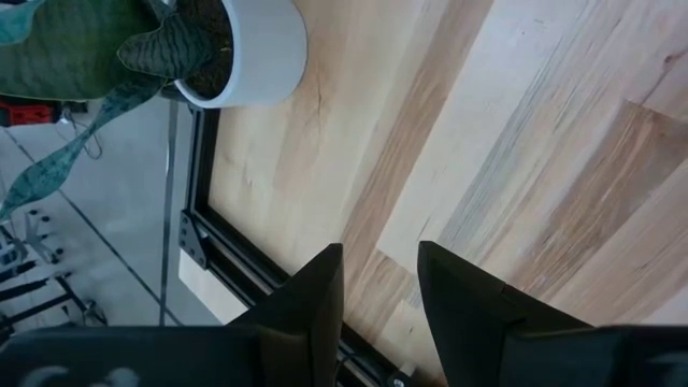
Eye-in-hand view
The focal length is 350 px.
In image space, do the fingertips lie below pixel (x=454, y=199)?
yes

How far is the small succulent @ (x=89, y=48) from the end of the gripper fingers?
0.184 m

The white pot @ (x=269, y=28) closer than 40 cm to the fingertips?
yes

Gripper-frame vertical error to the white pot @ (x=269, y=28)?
0.086 m up

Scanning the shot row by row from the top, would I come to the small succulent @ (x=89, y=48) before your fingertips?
yes

